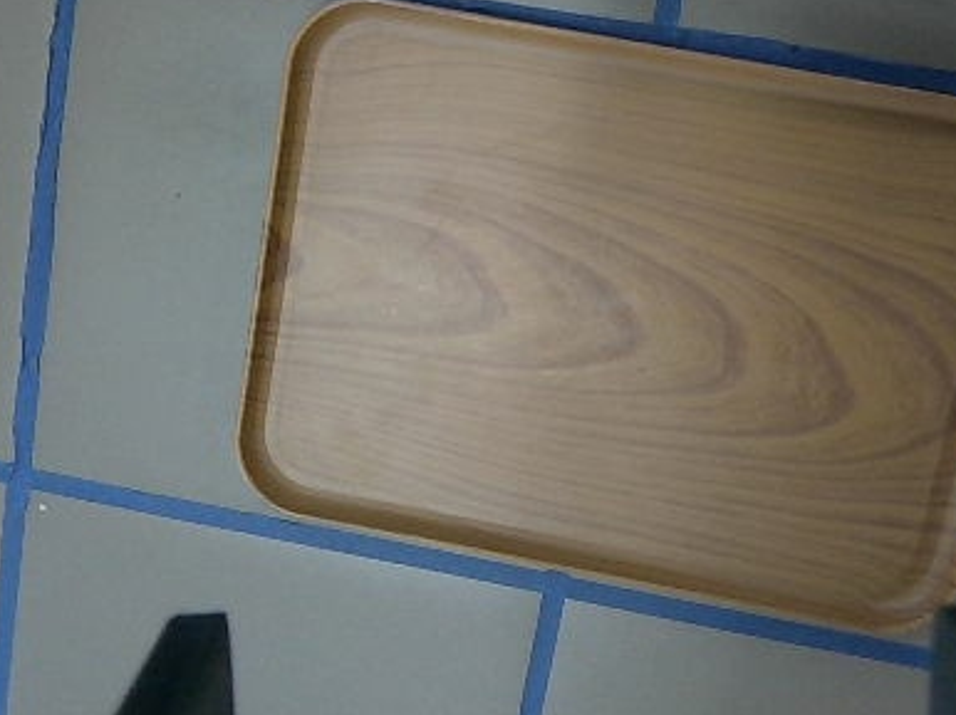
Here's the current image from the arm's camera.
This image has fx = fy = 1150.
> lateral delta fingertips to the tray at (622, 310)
Maybe 1.7 inches right.
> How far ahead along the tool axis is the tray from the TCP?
Approx. 12.2 inches.
